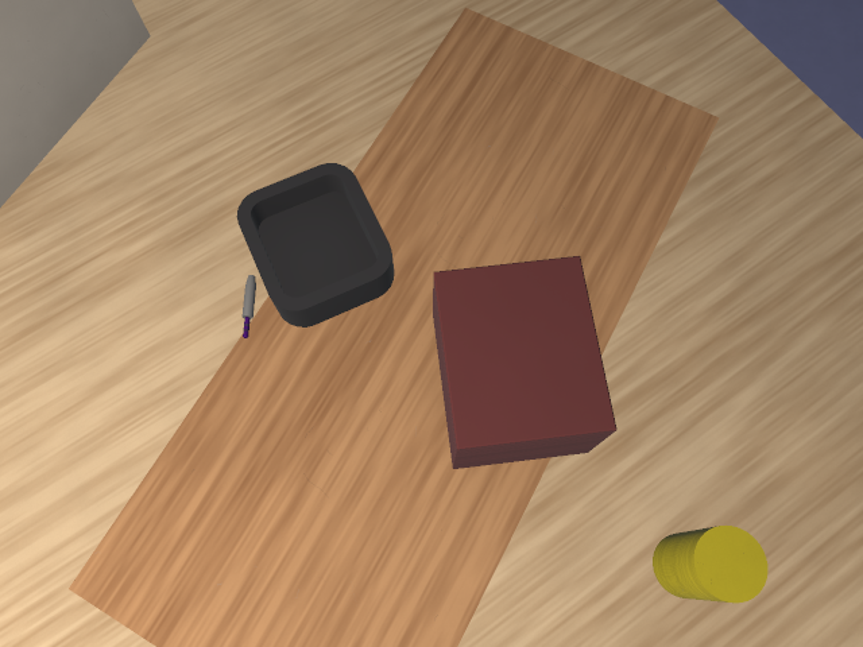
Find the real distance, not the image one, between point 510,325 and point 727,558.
approx. 15.8 cm
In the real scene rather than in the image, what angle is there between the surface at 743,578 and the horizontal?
approx. 0°
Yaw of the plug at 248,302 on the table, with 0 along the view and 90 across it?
approx. 0°
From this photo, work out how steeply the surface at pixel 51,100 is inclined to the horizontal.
approx. 90°
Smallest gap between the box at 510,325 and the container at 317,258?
approx. 3.5 cm
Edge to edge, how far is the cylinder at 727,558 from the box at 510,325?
approx. 6.5 cm
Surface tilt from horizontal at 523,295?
approx. 0°
